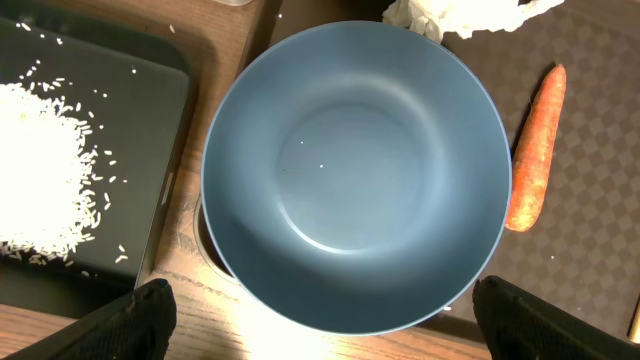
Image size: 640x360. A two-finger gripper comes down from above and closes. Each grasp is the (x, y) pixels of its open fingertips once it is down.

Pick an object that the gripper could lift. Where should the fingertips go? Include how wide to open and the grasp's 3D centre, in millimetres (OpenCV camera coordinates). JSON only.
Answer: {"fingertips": [[404, 201], [514, 175]], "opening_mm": 88, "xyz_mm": [102, 6, 239]}

